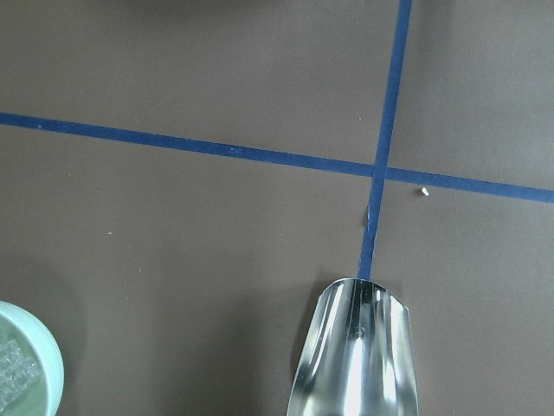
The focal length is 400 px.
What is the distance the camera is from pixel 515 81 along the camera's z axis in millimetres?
322

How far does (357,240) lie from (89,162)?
0.233 meters

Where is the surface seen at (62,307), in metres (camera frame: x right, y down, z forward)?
(-0.182, 0.085, 0.338)

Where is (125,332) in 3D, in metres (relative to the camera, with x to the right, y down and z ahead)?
(-0.128, 0.105, 0.336)

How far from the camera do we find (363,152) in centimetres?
32.7

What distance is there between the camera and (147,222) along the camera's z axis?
0.334 m

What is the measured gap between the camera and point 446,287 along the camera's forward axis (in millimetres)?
326

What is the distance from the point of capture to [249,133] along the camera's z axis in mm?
331

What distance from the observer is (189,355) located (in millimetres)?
334

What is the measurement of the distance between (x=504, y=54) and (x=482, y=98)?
4.0 cm

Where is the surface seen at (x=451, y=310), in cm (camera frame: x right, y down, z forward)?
(14.1, 8.5, 32.6)

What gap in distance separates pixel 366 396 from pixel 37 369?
0.875 feet

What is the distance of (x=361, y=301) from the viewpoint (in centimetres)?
31.6

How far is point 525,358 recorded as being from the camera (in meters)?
0.324

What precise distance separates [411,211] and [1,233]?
345mm

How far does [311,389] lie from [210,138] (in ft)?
0.703

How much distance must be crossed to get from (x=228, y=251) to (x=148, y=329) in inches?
3.69

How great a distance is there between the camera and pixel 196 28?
0.332m
